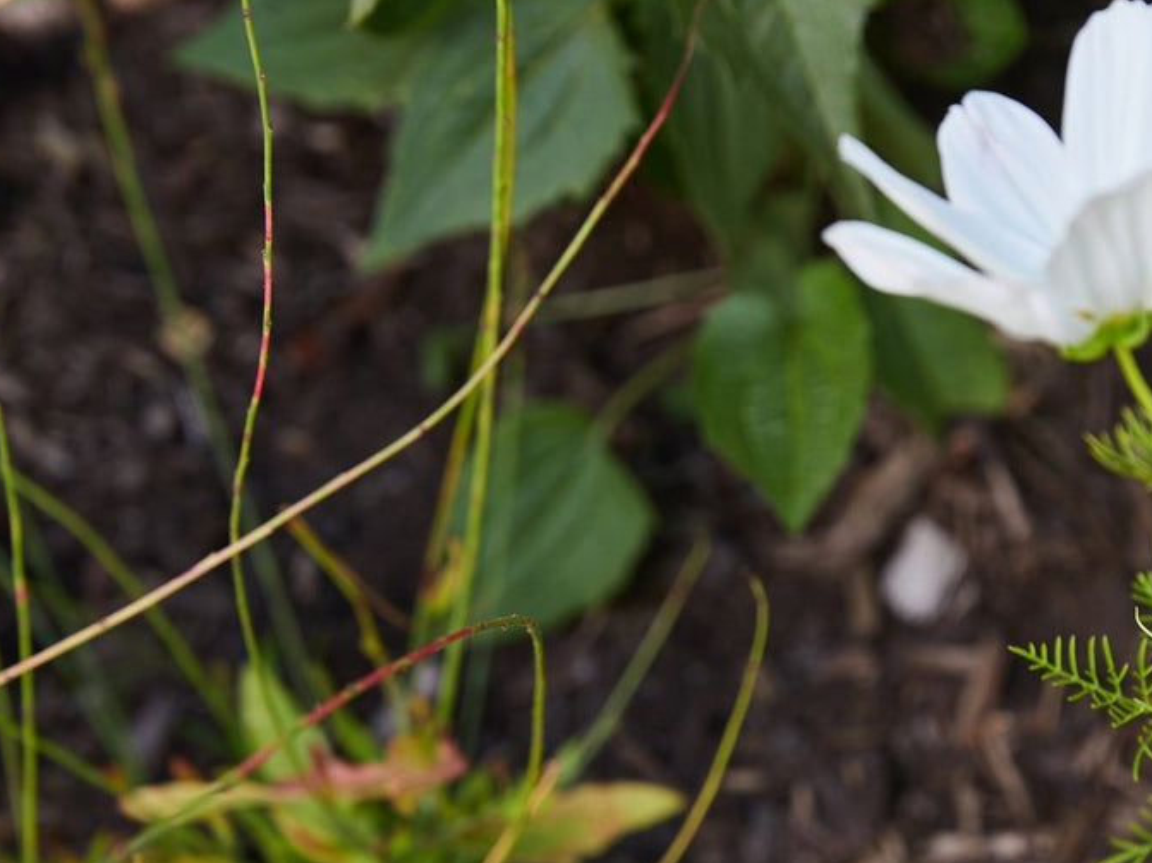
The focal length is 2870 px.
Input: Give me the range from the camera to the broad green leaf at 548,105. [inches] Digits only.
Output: 27.5
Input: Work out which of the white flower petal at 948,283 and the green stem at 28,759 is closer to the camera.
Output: white flower petal
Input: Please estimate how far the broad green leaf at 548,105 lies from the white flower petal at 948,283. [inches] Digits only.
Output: 12.4
